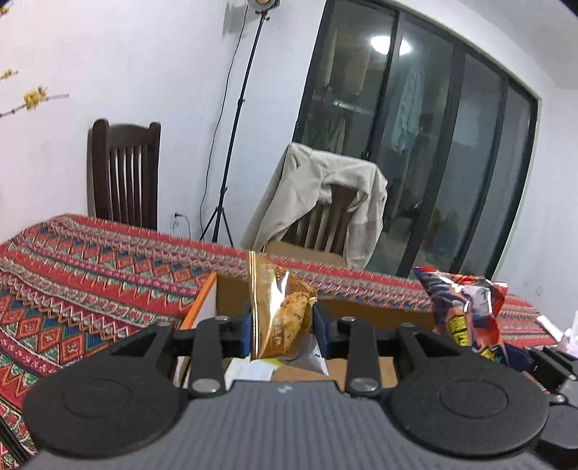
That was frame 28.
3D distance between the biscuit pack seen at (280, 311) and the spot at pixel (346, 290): 375mm
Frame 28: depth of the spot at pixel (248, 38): 1313mm
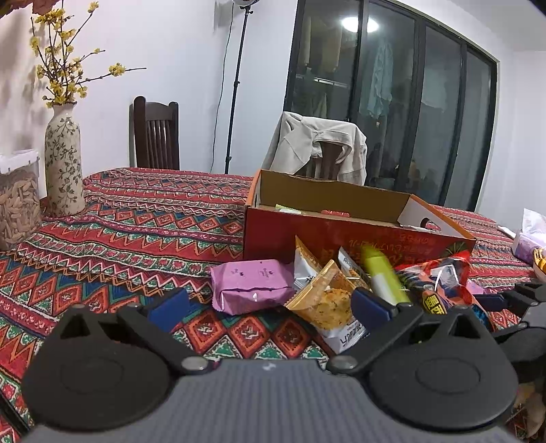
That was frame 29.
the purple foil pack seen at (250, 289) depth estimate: 218mm
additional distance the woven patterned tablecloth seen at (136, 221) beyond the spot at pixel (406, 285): 128mm
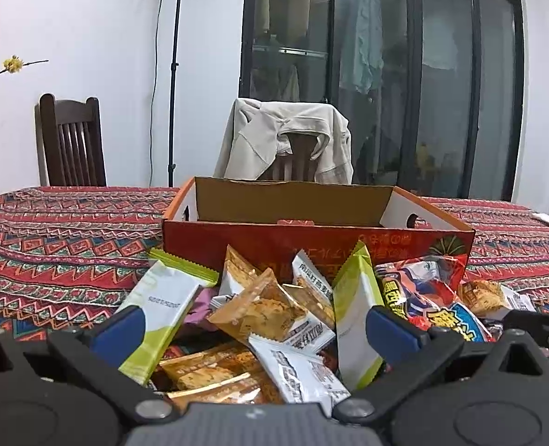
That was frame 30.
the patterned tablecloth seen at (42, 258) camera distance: 348mm
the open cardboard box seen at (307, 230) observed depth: 311mm
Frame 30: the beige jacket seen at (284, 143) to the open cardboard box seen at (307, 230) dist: 1126mm
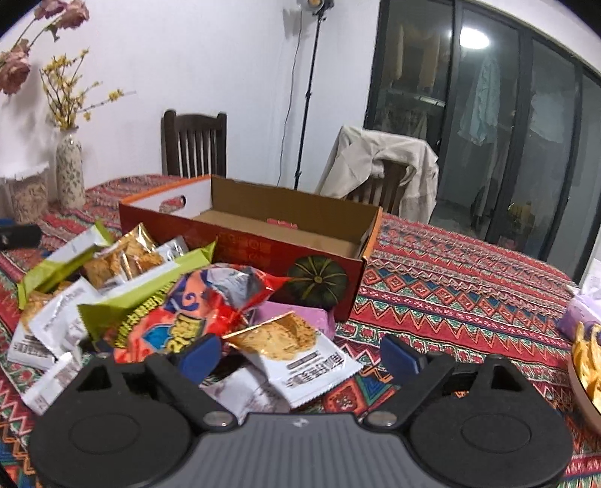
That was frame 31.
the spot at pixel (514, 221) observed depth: 1734mm
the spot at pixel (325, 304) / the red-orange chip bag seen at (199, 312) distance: 122mm
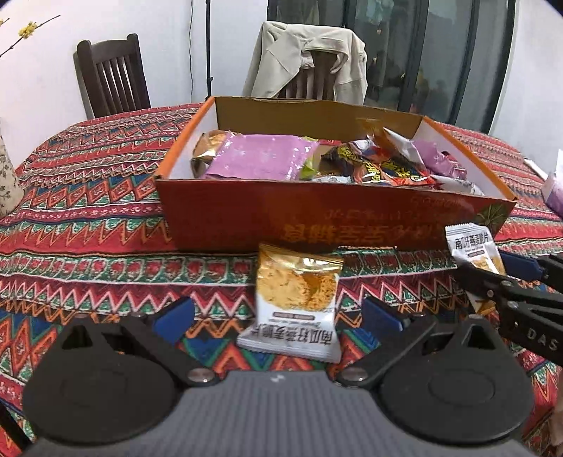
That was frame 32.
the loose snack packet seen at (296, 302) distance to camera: 163mm
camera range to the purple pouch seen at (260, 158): 211mm
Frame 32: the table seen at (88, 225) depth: 224mm
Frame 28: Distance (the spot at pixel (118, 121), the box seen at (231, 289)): 685mm
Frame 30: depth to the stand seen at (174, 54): 1661mm
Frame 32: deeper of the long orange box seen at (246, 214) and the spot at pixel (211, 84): The spot at pixel (211, 84)
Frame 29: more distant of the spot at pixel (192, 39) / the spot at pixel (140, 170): The spot at pixel (192, 39)
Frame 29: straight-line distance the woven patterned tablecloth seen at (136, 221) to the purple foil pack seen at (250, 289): 244mm
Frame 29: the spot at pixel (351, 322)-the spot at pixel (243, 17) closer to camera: The spot at pixel (351, 322)
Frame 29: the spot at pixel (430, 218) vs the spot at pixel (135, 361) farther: The spot at pixel (430, 218)
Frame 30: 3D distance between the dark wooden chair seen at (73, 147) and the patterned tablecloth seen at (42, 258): 721mm
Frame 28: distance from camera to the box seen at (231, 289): 318mm
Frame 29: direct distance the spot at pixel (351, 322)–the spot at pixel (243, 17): 2019mm
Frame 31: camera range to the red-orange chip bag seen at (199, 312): 199mm
